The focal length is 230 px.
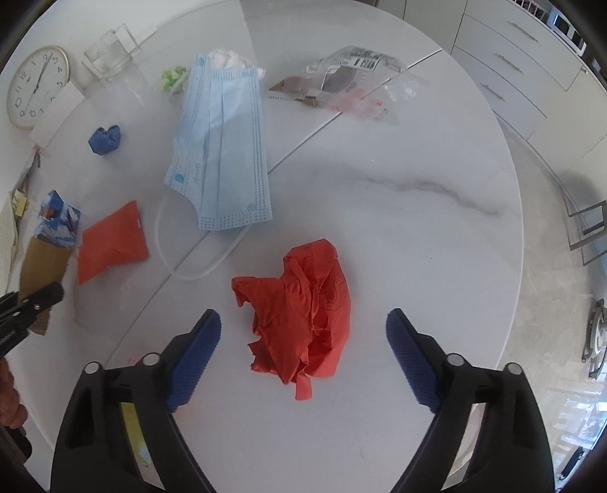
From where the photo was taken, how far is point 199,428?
11.7 cm

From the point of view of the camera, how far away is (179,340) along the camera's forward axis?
0.079 m

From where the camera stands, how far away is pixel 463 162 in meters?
0.146

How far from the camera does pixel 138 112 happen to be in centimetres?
20.7

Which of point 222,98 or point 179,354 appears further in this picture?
point 222,98

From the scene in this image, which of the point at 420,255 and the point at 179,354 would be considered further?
the point at 420,255

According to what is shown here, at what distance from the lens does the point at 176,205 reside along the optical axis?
159 millimetres

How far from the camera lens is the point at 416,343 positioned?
0.077 meters

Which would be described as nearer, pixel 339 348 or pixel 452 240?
pixel 339 348

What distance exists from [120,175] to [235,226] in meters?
0.163

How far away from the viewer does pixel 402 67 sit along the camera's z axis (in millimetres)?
182

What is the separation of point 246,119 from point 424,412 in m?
0.258

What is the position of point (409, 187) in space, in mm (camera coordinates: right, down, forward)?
(75, -44, 145)

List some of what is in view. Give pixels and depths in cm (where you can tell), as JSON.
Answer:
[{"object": "blue face mask", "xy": [224, 152], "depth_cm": 16.6}, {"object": "clock", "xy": [36, 85]}, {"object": "crumpled red paper", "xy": [304, 288], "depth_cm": 10.6}, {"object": "clear bag", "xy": [353, 72]}, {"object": "white marble table", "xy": [417, 235], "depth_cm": 13.6}]

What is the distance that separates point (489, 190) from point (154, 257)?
26.9cm

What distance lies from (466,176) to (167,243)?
0.235 meters

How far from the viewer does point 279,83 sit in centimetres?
15.3

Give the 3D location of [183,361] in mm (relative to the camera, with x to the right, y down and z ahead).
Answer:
(-43, 40, 71)
